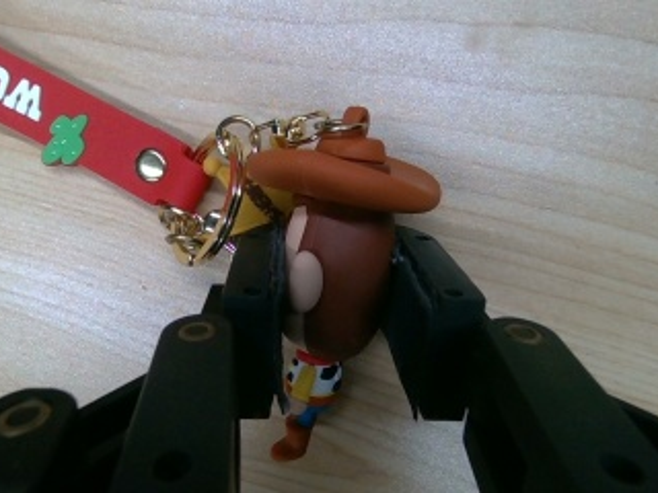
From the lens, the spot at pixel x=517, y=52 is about 0.11 meters away.
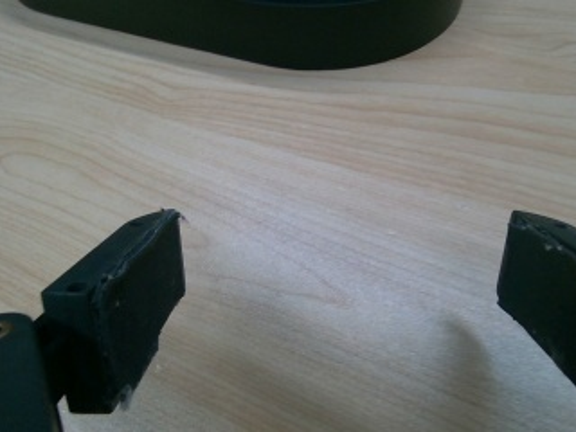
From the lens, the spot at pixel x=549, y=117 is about 0.15 meters away.
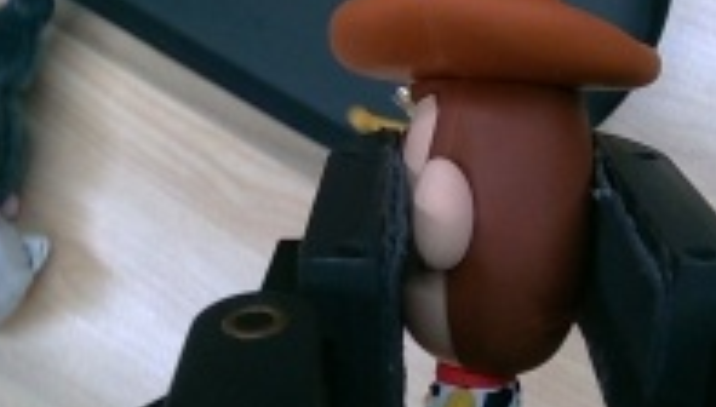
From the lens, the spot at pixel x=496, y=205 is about 0.09 meters away.
